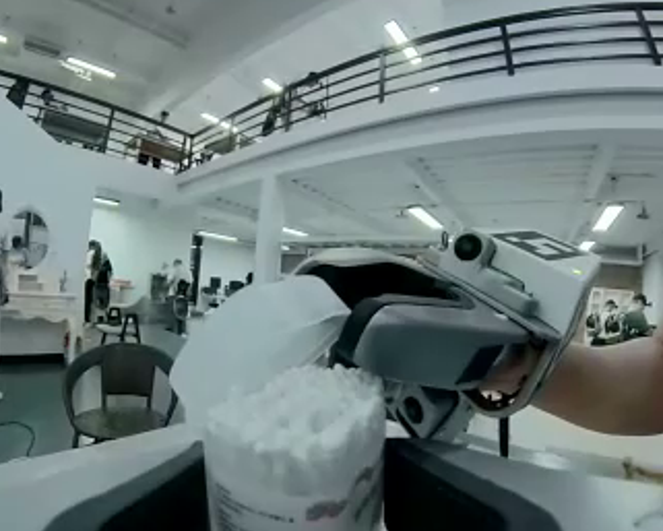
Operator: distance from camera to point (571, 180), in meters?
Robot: 3.171 m
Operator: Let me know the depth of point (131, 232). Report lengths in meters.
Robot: 5.078 m
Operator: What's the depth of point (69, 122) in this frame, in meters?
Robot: 3.563 m
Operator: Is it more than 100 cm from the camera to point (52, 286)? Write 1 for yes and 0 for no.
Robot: 1
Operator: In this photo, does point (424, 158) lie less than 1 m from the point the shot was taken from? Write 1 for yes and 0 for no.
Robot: 0
